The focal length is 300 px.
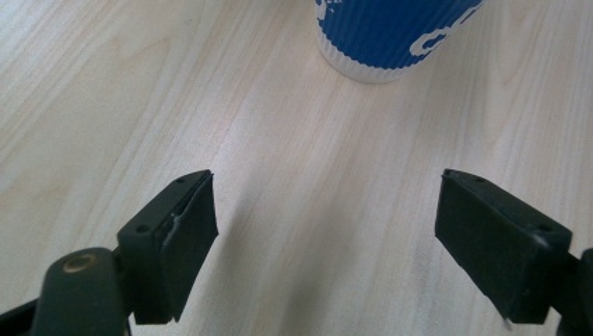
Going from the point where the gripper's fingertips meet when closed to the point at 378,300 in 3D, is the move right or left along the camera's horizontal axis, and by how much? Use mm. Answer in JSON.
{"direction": "right", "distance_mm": 24}

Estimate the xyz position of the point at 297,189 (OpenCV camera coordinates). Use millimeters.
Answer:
(0, 10, 134)

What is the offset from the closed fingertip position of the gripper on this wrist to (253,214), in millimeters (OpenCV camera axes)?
(-28, 13, 16)

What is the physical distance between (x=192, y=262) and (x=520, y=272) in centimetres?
7.6

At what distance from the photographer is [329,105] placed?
0.15 meters

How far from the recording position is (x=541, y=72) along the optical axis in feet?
0.54

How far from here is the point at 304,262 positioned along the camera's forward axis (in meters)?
0.13

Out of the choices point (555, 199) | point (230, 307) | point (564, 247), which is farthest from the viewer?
point (555, 199)

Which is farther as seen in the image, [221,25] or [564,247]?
[221,25]

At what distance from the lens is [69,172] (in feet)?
0.42

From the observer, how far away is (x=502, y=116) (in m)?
0.15

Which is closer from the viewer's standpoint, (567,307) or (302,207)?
(567,307)

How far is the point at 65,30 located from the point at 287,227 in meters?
0.14

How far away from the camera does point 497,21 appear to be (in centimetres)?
17.1

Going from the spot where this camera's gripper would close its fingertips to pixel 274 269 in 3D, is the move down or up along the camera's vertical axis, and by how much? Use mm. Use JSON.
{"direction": "down", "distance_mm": 34}

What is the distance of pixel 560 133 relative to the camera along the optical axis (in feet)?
0.51

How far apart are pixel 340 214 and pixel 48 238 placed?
11.9cm

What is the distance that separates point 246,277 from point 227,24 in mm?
122

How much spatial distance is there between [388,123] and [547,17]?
124 millimetres

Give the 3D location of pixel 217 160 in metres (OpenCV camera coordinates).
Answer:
(-0.035, -0.003, 0.134)

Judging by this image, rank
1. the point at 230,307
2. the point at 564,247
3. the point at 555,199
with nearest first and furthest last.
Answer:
the point at 564,247
the point at 230,307
the point at 555,199

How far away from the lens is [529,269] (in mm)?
62

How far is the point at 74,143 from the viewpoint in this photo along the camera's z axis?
130 millimetres

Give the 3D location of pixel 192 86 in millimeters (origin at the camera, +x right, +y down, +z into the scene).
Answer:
(-49, -38, 142)

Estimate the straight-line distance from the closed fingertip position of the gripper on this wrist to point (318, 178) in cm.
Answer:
2.3

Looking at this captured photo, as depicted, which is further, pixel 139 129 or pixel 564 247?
pixel 139 129

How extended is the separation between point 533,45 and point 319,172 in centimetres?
14.5
